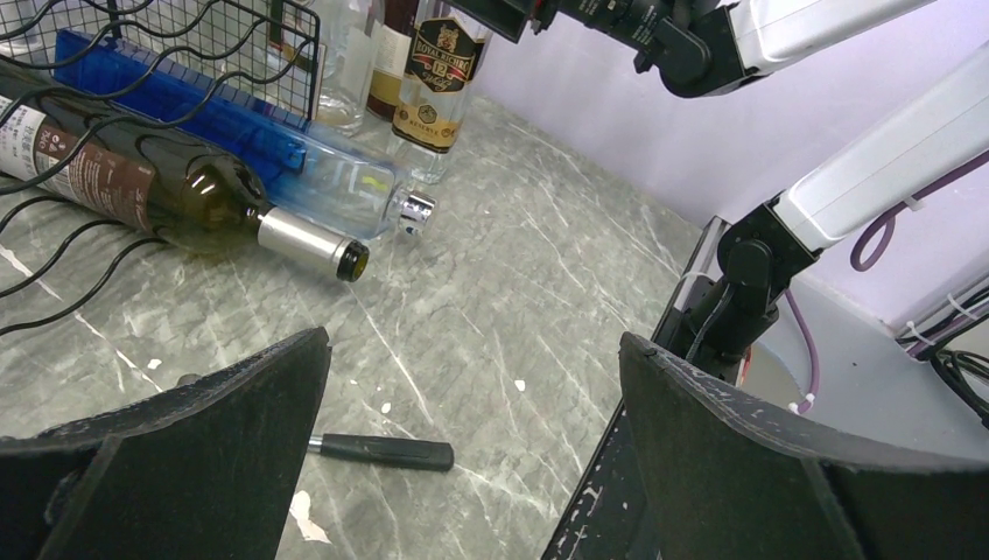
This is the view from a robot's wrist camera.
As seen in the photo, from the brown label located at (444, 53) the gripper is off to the right.
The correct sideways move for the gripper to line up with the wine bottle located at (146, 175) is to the left.
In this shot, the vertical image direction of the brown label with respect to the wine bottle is up.
